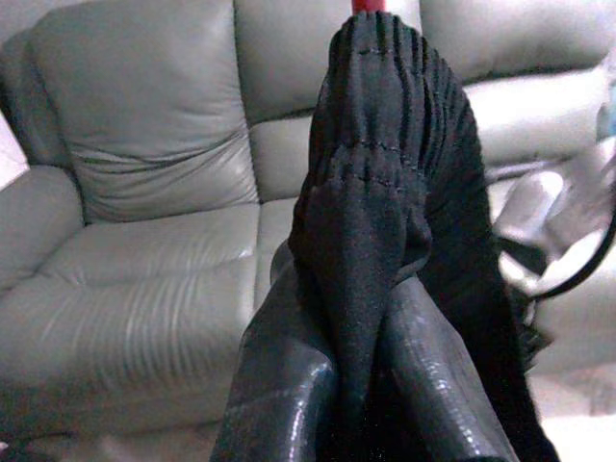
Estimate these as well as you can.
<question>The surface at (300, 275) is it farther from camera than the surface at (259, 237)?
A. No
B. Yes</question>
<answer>A</answer>
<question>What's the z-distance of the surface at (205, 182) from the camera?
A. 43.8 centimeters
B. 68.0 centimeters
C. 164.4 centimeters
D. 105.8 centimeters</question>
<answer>D</answer>
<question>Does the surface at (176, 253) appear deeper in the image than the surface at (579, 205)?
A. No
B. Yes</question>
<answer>B</answer>
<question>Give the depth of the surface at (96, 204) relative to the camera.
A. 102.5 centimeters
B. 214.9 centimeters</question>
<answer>A</answer>
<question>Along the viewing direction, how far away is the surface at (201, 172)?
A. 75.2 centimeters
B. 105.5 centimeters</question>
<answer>B</answer>
